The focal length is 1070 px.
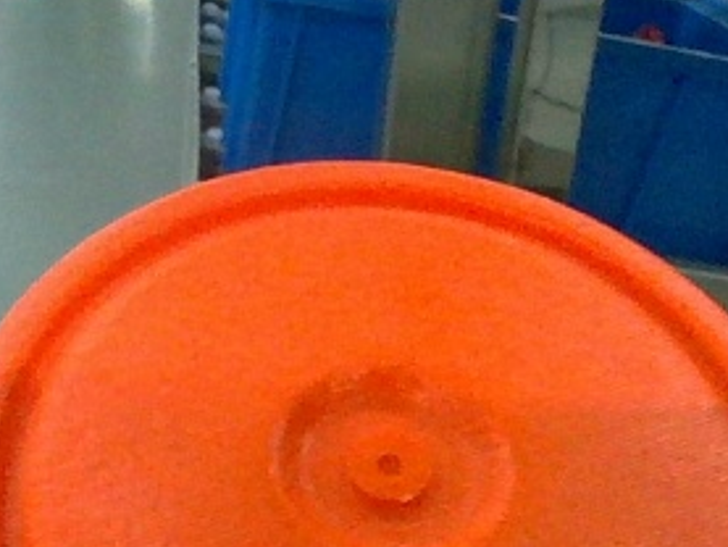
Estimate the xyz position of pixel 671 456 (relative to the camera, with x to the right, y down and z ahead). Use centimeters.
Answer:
(1.9, 1.1, 6.7)

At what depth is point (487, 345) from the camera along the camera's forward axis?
0.07 m

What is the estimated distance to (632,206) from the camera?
89.0 cm

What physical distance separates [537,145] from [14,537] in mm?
643

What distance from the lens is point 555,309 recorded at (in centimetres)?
7.0

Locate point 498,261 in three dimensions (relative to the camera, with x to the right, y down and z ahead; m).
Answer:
(0.008, -0.001, 0.071)

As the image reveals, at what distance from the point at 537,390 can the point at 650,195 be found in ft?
2.79

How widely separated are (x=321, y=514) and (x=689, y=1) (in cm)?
117.1

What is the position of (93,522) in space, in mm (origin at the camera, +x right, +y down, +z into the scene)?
(-16, 14, 59)

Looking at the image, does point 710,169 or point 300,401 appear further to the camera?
point 710,169

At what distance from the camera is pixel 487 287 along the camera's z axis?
69 millimetres

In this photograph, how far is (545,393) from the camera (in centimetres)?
6.7

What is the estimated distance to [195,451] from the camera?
0.202 feet

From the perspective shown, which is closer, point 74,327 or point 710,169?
point 74,327

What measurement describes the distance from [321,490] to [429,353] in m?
0.01

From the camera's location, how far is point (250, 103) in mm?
825

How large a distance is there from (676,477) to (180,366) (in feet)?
0.10

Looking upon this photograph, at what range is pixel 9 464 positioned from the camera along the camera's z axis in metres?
0.06

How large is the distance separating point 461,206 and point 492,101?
0.72 meters

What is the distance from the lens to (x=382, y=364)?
65 millimetres
